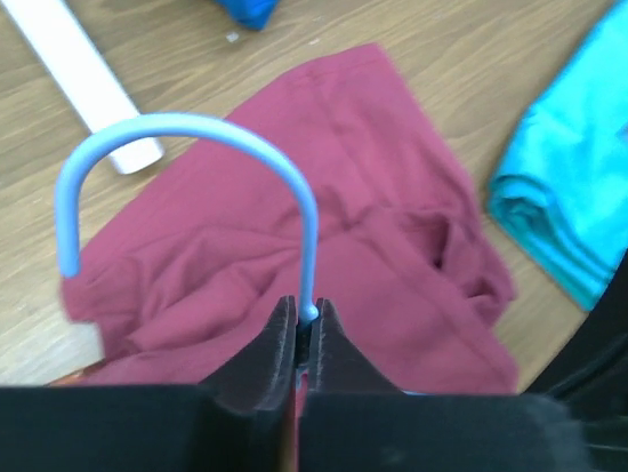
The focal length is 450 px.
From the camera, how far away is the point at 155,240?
308mm

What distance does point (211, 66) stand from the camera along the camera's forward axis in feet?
1.12

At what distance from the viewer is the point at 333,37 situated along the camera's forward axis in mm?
371

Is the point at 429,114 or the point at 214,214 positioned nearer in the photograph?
the point at 214,214

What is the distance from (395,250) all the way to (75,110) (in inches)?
9.52

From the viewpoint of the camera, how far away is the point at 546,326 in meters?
0.38

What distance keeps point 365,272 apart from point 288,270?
5.4 cm

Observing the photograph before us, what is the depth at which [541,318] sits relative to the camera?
1.251 ft

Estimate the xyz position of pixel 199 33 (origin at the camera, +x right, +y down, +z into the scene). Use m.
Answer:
(-0.086, -0.152, 0.343)

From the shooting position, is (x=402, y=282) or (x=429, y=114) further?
(x=429, y=114)

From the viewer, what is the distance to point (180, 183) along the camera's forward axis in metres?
0.32

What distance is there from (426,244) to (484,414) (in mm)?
310

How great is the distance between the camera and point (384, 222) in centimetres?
32.6

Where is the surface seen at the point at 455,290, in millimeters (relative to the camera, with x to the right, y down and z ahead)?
(102, 40, 318)

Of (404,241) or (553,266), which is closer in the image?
(404,241)

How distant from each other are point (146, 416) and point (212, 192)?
30.1 centimetres

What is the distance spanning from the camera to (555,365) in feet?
0.61
